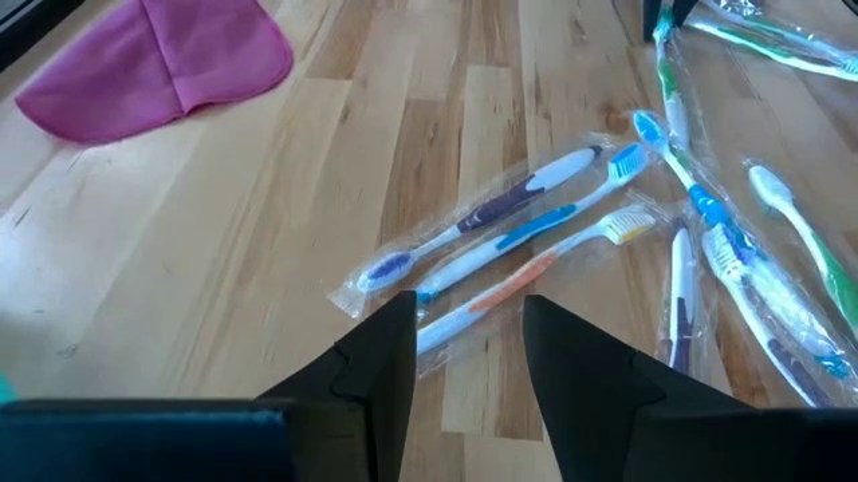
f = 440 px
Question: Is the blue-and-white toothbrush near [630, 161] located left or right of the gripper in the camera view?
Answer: right

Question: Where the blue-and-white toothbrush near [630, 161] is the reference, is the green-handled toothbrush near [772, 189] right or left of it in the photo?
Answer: right

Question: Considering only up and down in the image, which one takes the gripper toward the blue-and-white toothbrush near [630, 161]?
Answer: up

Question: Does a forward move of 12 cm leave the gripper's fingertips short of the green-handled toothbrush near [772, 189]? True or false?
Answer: True.

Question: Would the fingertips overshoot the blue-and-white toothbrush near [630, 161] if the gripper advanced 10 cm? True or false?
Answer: False.

